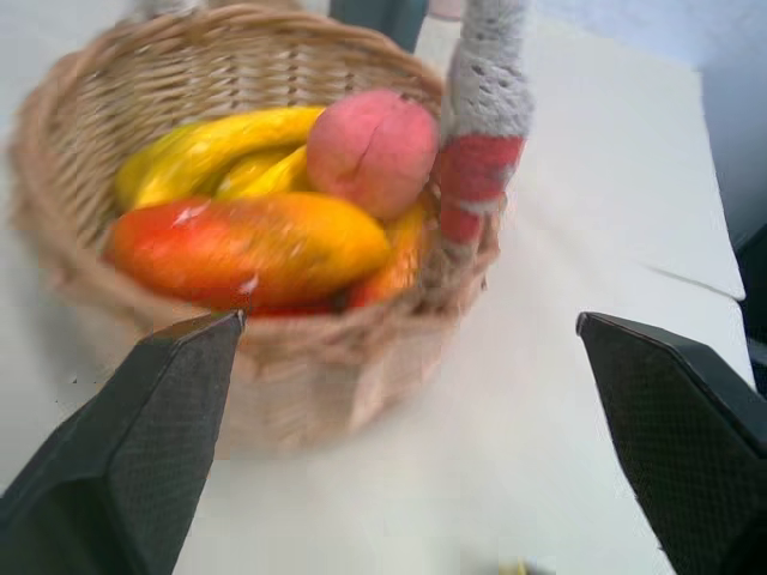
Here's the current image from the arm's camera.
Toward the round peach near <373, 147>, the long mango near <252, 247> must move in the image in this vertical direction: up.
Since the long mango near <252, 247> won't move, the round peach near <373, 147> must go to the left in the image to meet it.
